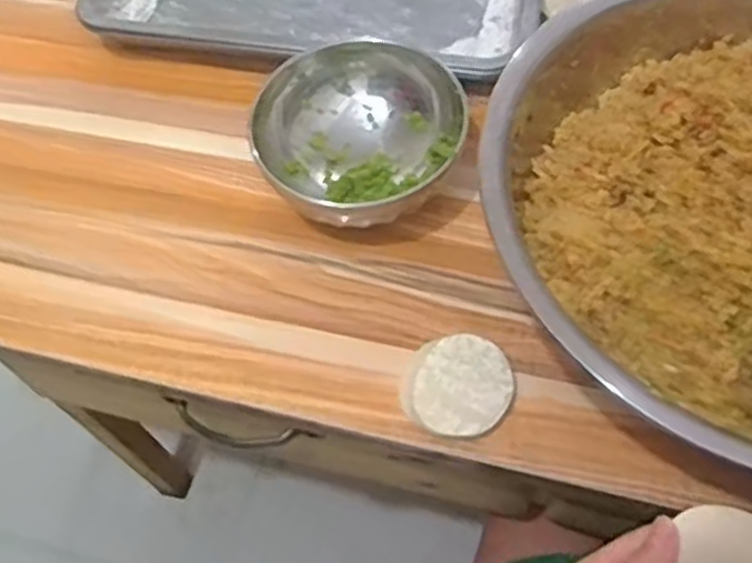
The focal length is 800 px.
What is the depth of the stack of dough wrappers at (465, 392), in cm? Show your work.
Edge pixels: (401, 387), (516, 387)
True span: about 7.2 cm
Span in pixels = 516 - 401 = 115 px
Depth = focal length * true span / span in pixels = 800 * 7.2 / 115 = 50.1 cm
